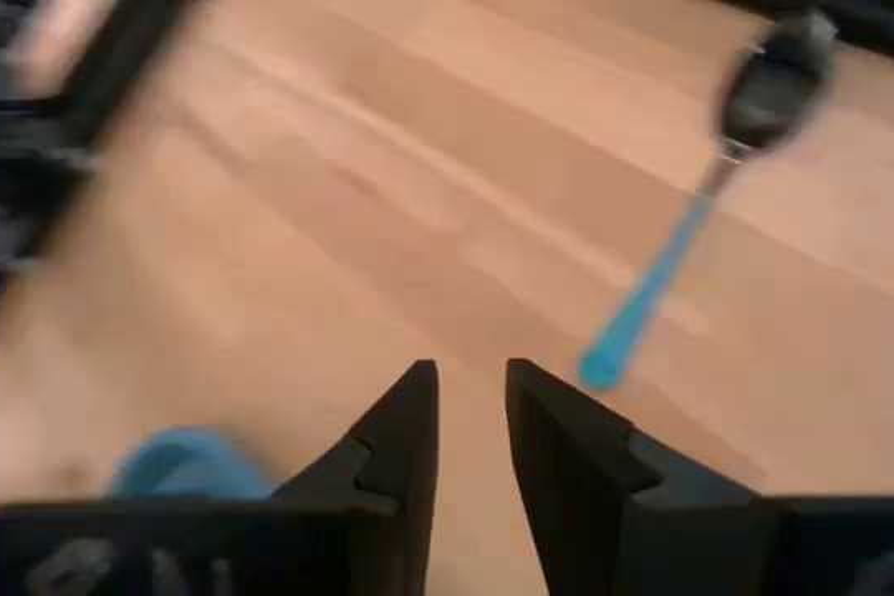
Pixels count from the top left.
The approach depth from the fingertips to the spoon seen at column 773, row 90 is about 17.7 cm.
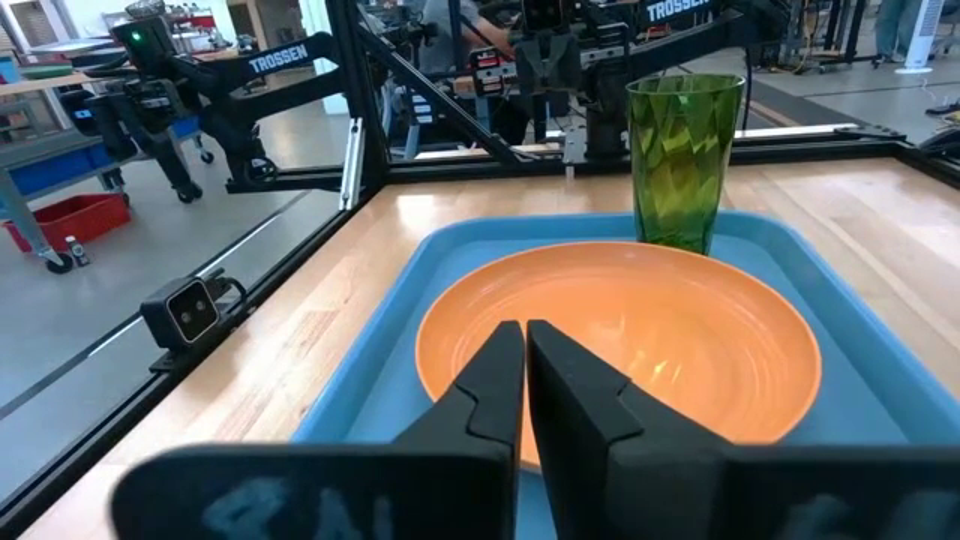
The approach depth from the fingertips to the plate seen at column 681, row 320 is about 22.6 cm.
